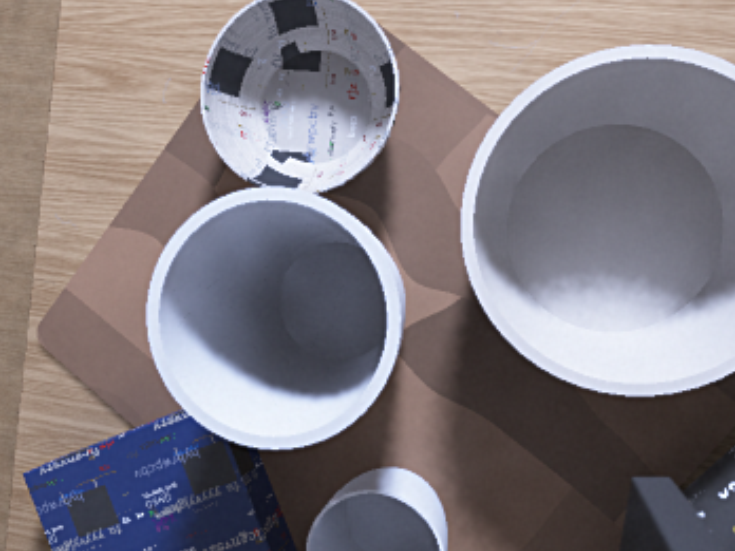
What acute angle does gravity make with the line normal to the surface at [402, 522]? 0°.
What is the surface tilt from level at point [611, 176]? 0°.
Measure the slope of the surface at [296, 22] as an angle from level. 62°.
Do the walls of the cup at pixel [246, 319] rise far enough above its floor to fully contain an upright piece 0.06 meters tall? Yes.
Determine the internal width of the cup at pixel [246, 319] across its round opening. 0.09 meters.
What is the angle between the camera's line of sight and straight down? 9°.
